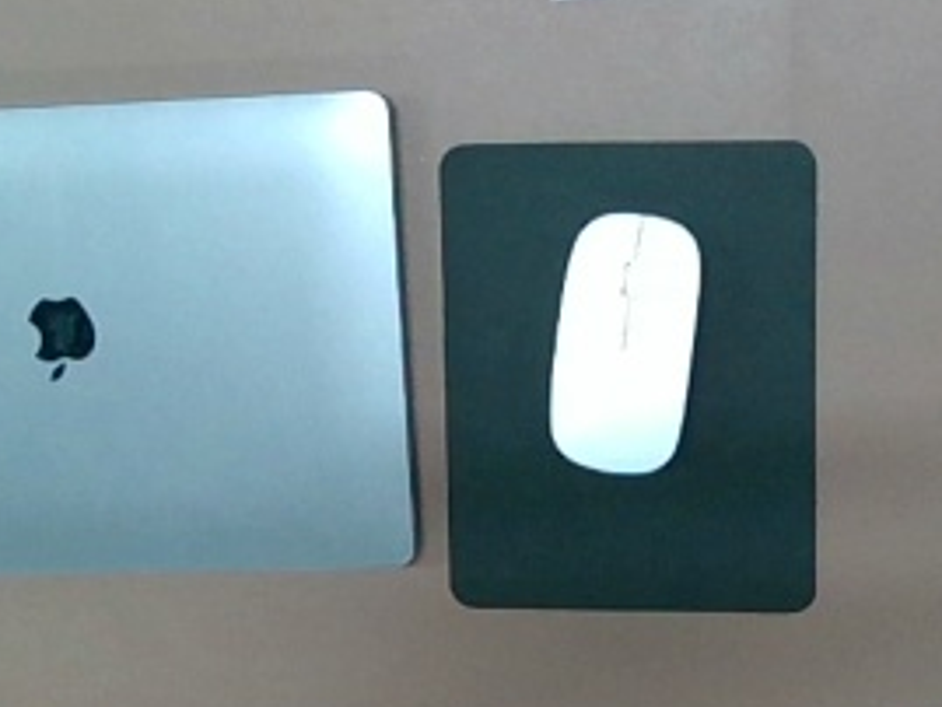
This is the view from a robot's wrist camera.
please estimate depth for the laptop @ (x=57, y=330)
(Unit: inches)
Depth: 23.9 in.
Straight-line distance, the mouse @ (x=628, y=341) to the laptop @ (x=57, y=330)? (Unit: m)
0.257 m
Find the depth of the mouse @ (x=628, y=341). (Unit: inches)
About 22.8 in.
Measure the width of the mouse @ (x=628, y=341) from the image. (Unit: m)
Something like 0.057 m.
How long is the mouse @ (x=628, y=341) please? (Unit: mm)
Maybe 112 mm.
